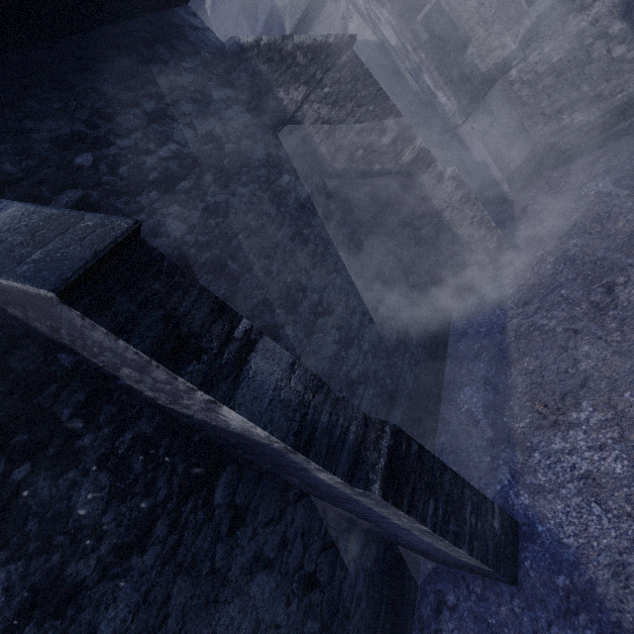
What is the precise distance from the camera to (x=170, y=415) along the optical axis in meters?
2.87

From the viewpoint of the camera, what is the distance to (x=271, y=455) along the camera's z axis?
2.68 meters

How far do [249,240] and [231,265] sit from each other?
0.49m

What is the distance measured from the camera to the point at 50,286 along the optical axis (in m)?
1.68

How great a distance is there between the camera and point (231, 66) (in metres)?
4.63

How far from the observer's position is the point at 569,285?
16.5 ft

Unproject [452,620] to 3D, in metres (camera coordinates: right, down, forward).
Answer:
(1.49, 3.34, 3.49)

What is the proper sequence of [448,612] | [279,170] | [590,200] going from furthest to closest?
[590,200], [279,170], [448,612]

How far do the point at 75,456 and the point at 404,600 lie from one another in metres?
3.93

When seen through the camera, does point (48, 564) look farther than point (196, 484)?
No

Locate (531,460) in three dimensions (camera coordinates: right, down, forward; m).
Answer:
(2.63, 1.76, 3.89)

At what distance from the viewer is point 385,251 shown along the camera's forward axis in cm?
591

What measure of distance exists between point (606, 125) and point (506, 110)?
1908 mm

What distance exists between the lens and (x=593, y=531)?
3102mm

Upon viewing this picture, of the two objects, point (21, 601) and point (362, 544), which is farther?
point (362, 544)

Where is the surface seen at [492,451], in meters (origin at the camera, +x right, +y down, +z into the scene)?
(2.39, 1.82, 4.30)

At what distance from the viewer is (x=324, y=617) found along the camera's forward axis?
3.14 m

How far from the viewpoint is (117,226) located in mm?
2020

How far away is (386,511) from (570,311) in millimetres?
4137

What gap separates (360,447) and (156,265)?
83.7 inches

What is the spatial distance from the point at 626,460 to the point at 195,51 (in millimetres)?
7309

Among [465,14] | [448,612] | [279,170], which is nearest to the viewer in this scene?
[448,612]
